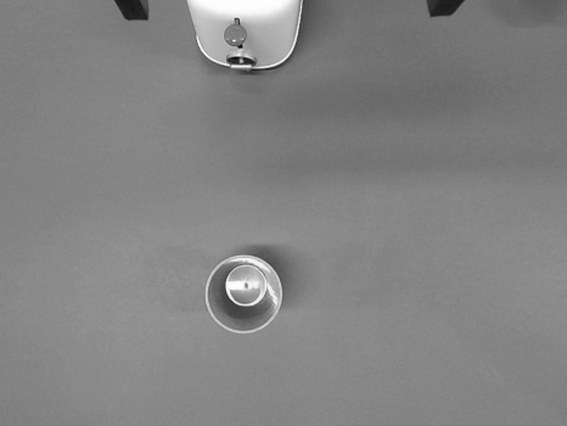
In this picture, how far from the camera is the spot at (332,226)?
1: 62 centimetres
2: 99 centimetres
1
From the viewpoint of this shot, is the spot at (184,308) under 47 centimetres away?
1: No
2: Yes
1
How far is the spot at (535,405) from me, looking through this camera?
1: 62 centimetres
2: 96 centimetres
1
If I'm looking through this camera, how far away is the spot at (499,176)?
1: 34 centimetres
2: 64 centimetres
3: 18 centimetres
2
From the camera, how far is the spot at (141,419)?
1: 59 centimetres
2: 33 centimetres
1
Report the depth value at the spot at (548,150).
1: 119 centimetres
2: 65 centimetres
2
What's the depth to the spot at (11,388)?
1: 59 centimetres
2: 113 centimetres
1
